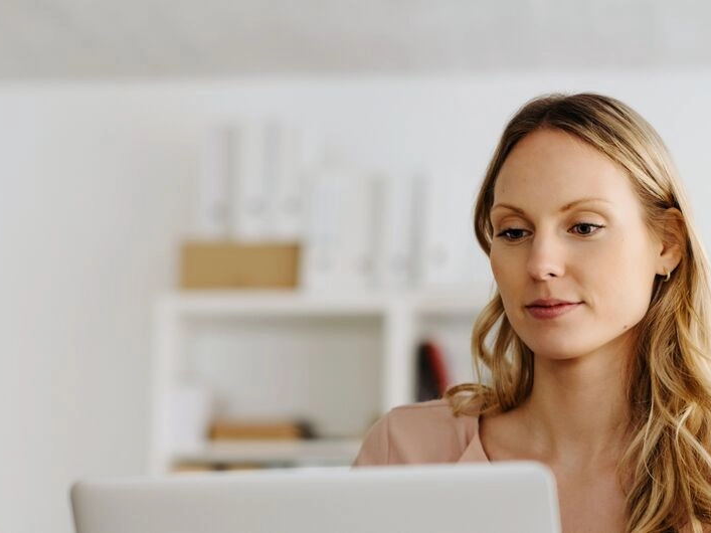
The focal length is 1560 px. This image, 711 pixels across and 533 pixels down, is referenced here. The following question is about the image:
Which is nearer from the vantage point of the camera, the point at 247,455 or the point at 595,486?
the point at 595,486

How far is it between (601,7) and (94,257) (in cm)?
157

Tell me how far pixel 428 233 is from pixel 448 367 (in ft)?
1.11

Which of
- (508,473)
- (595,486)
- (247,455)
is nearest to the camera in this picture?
(508,473)

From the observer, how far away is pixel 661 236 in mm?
1473

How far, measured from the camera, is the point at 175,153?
14.0 feet

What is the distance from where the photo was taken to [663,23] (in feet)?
12.0

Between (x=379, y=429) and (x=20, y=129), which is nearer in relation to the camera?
(x=379, y=429)

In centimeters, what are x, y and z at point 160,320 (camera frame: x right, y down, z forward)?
(-48, 13, 389)

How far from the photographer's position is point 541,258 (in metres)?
1.34

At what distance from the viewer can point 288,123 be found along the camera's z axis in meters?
3.98

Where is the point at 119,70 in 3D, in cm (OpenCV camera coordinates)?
(-63, -52, 418)

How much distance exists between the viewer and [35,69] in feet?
13.7

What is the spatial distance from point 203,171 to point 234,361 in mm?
529

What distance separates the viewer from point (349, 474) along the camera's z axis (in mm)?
799

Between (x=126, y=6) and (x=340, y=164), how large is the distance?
79cm

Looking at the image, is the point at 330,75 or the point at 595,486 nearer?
the point at 595,486

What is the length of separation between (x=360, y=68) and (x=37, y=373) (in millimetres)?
1194

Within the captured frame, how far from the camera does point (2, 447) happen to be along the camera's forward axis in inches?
166

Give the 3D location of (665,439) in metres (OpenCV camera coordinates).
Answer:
(0.28, 0.15, 1.38)

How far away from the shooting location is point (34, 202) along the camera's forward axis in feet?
14.1

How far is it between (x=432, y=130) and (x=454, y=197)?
20 centimetres

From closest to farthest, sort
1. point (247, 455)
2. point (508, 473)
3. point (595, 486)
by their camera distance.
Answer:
point (508, 473) < point (595, 486) < point (247, 455)
